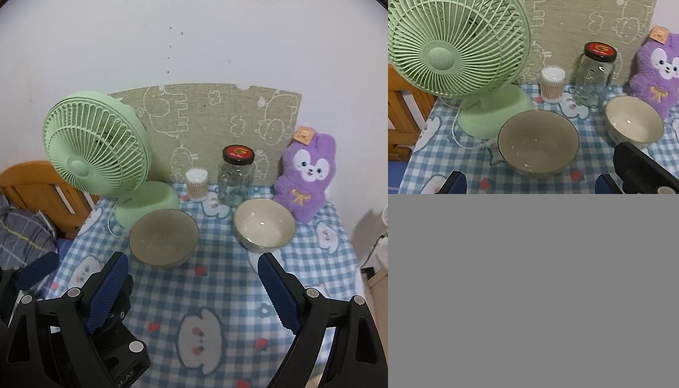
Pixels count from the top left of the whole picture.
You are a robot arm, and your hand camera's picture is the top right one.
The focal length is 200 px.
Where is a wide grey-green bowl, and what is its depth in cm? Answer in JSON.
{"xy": [538, 142], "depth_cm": 34.9}
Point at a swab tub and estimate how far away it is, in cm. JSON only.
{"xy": [552, 84], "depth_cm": 42.6}
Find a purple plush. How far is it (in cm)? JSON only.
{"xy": [659, 70], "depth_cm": 37.5}
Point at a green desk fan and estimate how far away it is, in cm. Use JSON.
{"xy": [456, 40], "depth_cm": 19.9}
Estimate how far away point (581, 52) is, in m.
0.45
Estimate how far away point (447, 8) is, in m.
0.17
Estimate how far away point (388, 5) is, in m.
0.17
